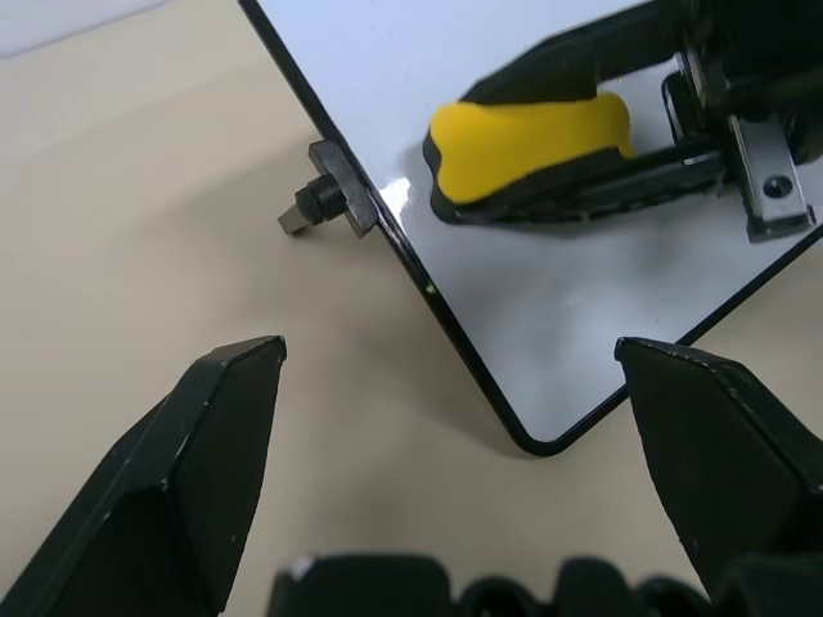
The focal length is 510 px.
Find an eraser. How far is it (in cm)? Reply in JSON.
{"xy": [529, 134], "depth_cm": 15.2}
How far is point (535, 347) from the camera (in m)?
0.157
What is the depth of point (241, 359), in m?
0.081
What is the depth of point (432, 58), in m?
0.156
